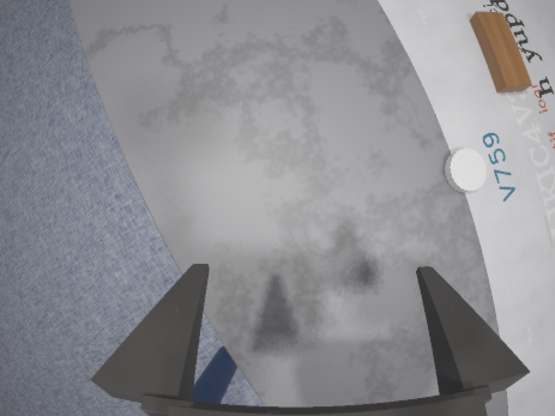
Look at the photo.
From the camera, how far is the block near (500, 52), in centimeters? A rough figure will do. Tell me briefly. The estimated depth of the block near (500, 52) from the camera is 22 centimeters.
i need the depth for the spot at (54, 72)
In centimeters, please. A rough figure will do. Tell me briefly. The spot at (54, 72) is at a depth of 120 centimeters.
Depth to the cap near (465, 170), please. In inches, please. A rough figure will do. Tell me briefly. The cap near (465, 170) lies at roughly 9 inches from the camera.
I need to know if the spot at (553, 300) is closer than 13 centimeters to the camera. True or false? False
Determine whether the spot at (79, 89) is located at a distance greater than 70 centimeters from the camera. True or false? True
